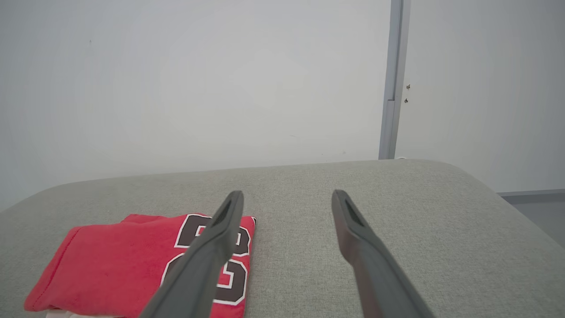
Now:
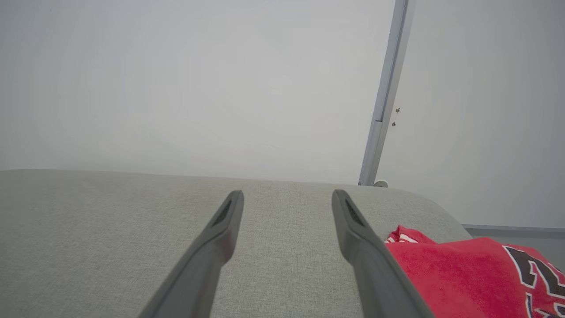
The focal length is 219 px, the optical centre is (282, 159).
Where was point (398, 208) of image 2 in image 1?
[417, 171]
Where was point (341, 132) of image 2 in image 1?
[356, 113]
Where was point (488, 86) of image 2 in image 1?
[495, 51]
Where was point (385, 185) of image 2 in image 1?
[404, 160]
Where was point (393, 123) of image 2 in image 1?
[406, 100]
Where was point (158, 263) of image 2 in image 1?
hidden
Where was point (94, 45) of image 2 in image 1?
[130, 65]
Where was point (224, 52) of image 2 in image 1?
[242, 55]
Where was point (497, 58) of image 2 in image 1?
[500, 23]
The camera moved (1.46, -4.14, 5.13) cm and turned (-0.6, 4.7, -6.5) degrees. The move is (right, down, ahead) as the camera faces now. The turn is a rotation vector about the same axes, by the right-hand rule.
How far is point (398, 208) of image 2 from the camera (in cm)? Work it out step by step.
Same point in image 1: (417, 171)
Lens distortion: small
Corrected for the turn = (417, 171) rotated by (0.6, -4.7, 6.5) degrees = (391, 182)
Shift in y = 182 - 208 = -26 px
Pixels from centre = 182 - 159 = 23 px
Depth = (focal length * move down - pixels from centre * move ahead) / shift = (219 * (-4.14) - 23 * 5.13) / (-26) = (-906.66 - 117.99) / (-26) = -1024.65 / (-26) = 39.4 cm
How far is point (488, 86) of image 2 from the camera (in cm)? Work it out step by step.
Same point in image 1: (495, 51)
Lens distortion: too large to triangulate
Estimated depth: about 57.5 cm
